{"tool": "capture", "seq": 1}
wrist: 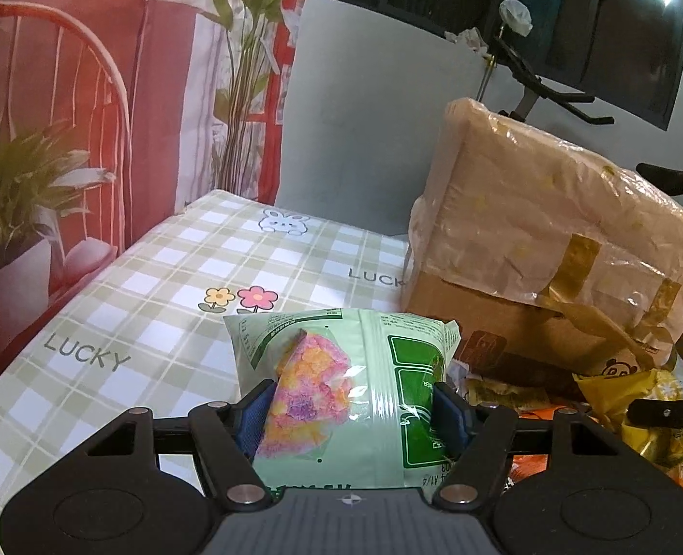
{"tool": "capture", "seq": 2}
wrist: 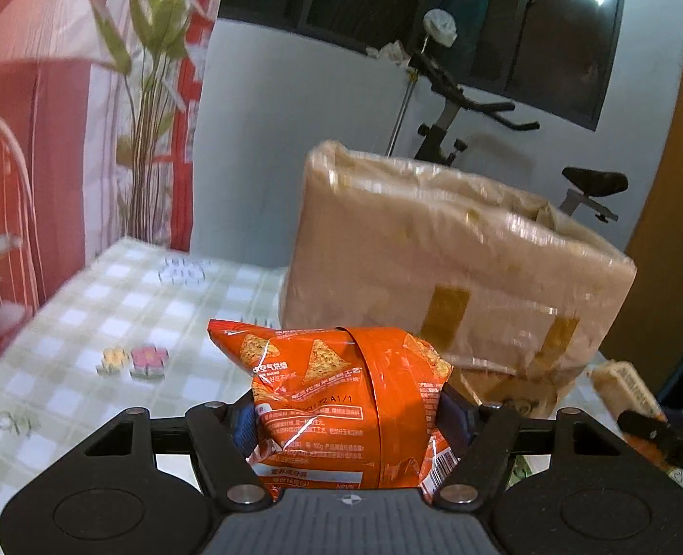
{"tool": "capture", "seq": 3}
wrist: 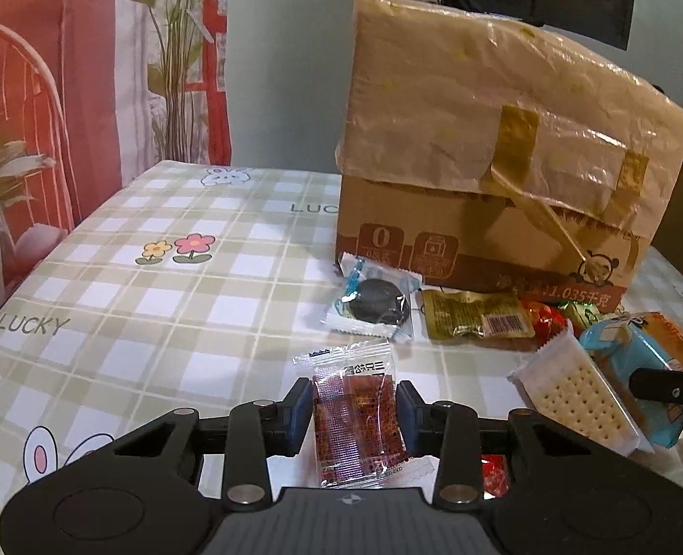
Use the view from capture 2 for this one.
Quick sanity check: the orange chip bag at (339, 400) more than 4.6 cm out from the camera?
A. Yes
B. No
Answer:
A
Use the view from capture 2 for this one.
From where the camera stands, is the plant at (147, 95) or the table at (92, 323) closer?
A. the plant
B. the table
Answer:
B
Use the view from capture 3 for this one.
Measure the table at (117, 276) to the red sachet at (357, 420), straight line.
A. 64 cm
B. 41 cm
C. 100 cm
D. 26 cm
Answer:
D
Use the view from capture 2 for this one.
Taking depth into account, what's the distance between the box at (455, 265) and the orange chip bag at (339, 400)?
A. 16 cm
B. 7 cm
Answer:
A
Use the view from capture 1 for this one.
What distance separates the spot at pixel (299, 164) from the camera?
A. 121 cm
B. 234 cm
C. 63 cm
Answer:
A
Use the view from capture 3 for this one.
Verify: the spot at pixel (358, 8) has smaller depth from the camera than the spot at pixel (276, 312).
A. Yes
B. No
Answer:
A
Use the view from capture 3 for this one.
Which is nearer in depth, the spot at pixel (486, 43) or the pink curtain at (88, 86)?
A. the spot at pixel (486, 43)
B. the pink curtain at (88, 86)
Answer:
A
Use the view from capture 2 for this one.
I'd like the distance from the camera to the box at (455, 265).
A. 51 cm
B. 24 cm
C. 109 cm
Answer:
B
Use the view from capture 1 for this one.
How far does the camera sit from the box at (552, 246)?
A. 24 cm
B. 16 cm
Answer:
A
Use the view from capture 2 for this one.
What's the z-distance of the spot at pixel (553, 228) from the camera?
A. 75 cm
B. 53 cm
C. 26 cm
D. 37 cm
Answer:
D
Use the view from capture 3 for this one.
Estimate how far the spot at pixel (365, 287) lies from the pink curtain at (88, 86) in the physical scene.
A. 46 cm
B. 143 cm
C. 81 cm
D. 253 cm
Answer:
A
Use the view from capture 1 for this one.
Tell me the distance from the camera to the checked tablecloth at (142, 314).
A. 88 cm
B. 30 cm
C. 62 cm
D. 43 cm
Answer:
B
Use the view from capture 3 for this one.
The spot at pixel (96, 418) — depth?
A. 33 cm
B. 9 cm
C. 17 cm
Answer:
C
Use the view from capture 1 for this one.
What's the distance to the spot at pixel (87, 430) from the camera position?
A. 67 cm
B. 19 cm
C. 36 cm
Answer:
B
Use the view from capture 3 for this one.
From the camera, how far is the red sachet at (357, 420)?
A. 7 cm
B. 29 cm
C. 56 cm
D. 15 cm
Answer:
D
